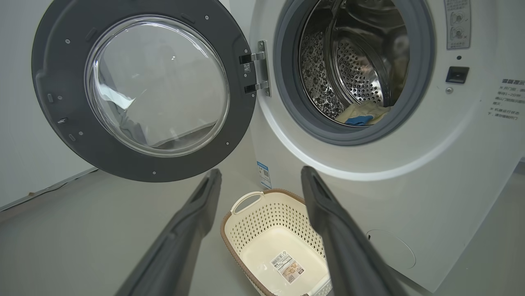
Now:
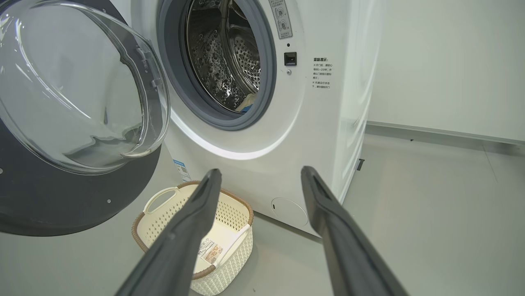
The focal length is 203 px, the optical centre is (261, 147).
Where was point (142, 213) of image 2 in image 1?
[230, 213]
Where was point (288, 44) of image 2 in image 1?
[458, 57]
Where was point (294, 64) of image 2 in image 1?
[461, 82]
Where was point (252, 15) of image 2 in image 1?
[413, 17]
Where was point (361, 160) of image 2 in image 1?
hidden
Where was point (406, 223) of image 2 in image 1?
out of view
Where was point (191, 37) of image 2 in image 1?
[303, 39]
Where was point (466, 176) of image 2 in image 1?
out of view
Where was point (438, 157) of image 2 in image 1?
out of view
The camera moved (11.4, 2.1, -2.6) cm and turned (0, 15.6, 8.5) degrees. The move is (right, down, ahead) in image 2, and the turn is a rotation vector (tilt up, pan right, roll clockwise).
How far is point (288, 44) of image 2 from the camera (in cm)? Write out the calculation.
In image 1: (458, 57)
Lens distortion: too large to triangulate
Depth ≈ 32.7 cm
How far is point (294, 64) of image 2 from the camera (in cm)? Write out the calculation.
In image 1: (461, 82)
Lens distortion: too large to triangulate
Depth ≈ 33.7 cm
